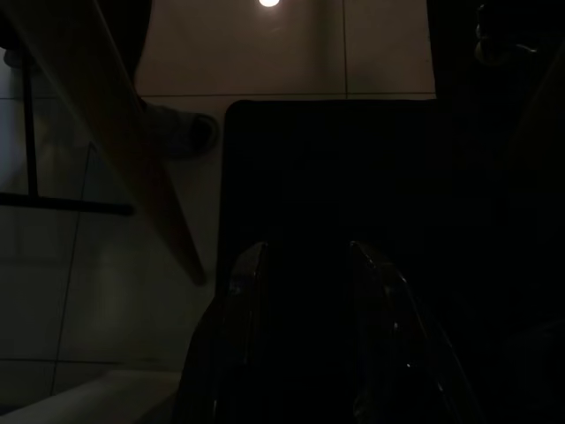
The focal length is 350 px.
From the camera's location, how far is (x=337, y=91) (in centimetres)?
82.4

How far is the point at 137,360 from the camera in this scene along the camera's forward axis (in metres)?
0.684

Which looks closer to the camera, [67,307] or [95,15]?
[95,15]

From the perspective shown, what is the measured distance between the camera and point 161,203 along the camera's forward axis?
14.86 inches

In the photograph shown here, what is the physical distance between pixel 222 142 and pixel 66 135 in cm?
37.3

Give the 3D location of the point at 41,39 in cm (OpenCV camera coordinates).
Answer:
(-12.7, -9.2, 18.6)

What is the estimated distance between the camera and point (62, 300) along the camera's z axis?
72.7cm

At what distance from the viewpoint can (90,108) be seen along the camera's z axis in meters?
0.235

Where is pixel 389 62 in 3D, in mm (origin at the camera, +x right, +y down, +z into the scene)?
(251, -355, 835)

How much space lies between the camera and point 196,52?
2.858ft

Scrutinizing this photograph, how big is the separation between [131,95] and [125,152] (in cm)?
4.9

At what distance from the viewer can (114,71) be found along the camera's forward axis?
22.9 centimetres

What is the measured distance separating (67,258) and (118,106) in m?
0.631

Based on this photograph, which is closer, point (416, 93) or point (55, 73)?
point (55, 73)

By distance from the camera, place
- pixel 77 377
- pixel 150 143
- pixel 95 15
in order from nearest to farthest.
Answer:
1. pixel 95 15
2. pixel 150 143
3. pixel 77 377

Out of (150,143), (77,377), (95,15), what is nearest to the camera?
(95,15)

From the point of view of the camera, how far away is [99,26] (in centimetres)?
20.3

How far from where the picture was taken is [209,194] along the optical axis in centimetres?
77.0

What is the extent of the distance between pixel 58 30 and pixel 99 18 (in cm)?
2.7

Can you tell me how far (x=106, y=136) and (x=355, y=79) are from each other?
0.689 meters

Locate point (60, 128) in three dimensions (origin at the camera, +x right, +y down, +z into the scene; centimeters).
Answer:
(-52.3, -20.0, 83.3)

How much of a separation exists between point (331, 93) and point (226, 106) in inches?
9.66

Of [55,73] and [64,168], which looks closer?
[55,73]
